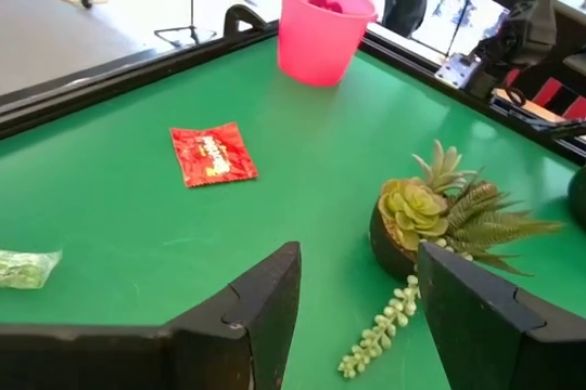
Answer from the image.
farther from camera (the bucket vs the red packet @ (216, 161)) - The bucket
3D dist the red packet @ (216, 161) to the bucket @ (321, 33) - 0.244m
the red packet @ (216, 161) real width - 0.074m
